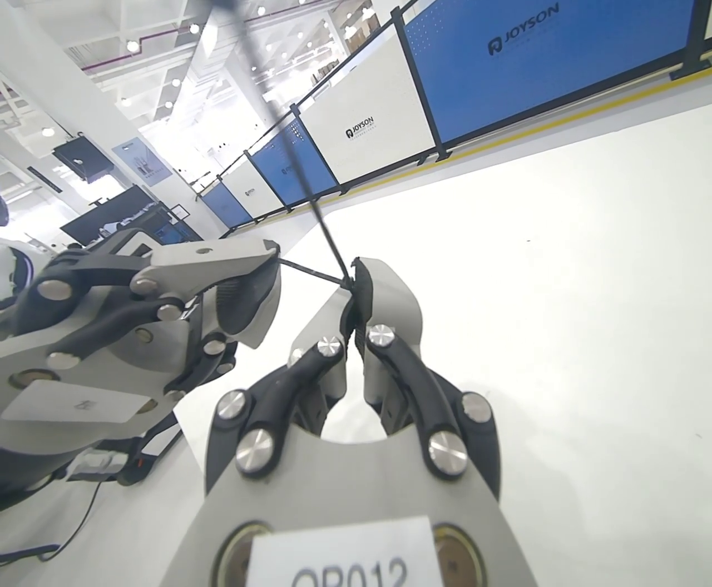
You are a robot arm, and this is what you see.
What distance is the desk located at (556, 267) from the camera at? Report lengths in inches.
~9.2 inches
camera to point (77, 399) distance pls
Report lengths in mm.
~100 millimetres
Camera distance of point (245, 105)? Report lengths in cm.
~490.4 centimetres
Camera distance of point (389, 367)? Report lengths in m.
~0.080 metres
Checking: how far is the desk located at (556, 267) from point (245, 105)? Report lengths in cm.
~633.7 centimetres
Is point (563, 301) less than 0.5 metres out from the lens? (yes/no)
yes
